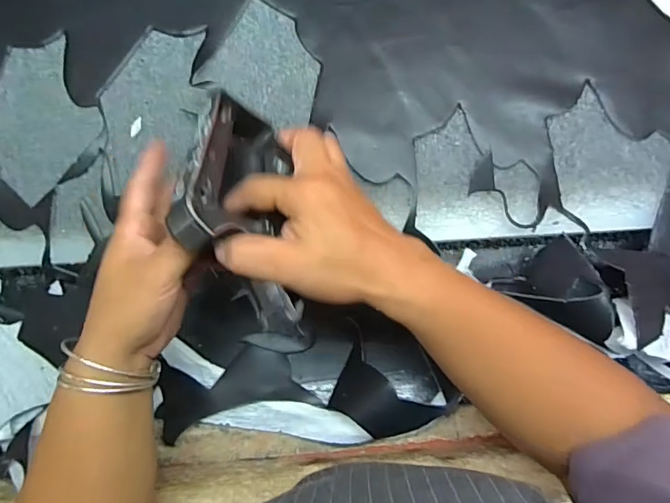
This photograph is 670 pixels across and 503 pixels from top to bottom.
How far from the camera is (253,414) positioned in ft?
1.35

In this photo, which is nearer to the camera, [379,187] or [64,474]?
[64,474]

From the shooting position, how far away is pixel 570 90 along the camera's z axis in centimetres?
40.9

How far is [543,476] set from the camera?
1.206ft

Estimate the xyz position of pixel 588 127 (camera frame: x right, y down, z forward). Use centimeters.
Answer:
(22.3, -10.9, 40.9)

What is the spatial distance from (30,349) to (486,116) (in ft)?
1.53

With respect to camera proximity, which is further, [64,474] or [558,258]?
[558,258]

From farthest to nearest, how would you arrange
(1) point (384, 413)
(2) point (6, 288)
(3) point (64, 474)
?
(2) point (6, 288) → (1) point (384, 413) → (3) point (64, 474)

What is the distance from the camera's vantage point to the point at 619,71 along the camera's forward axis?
0.41 meters

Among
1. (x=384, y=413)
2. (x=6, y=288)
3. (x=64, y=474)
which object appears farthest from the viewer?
(x=6, y=288)

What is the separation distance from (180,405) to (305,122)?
27.6cm

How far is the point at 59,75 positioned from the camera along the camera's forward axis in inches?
16.64

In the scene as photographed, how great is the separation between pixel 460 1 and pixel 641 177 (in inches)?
8.65

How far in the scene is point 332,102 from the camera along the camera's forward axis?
0.41 metres

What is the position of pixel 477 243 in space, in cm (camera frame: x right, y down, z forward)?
(13.5, -0.8, 44.0)

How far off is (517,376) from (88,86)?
1.408 feet

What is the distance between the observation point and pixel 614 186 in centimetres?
40.6

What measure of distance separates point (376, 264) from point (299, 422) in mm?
205

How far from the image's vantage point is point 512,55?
40.4 centimetres

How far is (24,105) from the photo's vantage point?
42.1 cm

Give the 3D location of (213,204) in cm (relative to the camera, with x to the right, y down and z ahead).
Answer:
(-7.8, -3.0, 29.8)

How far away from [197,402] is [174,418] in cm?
2.3
